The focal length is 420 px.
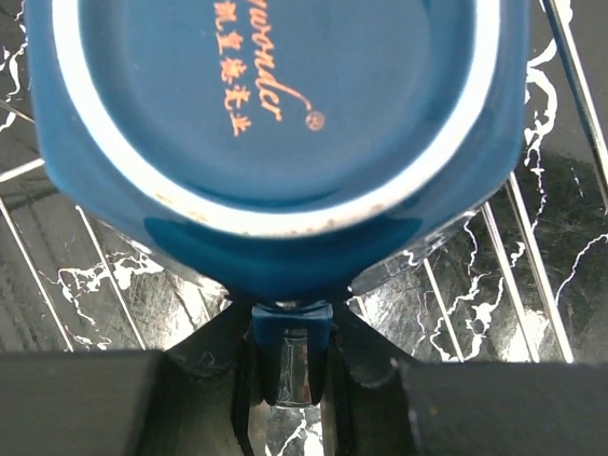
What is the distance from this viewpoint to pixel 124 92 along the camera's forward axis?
2.90 inches

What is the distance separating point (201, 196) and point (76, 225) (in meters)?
0.152

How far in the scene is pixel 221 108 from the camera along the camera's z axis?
0.240ft

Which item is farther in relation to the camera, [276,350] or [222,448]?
[276,350]

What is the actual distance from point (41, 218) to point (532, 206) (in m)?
0.227

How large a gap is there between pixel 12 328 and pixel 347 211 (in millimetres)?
204

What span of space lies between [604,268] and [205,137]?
19.8 centimetres

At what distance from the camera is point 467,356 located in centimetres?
19.7

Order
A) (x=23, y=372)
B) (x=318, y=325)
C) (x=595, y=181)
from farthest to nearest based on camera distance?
(x=595, y=181)
(x=318, y=325)
(x=23, y=372)

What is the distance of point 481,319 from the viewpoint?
0.640 feet

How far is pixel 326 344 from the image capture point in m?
0.097

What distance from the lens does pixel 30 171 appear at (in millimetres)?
194

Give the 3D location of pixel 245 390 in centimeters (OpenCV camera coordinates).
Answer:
(-1.2, 3.4, 8.8)

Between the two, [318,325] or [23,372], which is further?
[318,325]

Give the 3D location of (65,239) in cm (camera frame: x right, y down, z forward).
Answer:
(-11.3, 0.6, 19.6)

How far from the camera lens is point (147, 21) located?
7.3cm

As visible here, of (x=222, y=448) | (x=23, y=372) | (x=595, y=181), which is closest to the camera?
(x=23, y=372)

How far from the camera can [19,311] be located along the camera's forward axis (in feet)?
0.657

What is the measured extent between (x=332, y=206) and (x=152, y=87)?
0.124ft

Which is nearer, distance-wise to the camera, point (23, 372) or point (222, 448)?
point (23, 372)

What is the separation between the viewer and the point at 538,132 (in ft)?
0.612

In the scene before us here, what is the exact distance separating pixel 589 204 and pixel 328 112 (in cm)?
17.1

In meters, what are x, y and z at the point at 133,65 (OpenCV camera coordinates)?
(-0.030, -0.029, 0.074)
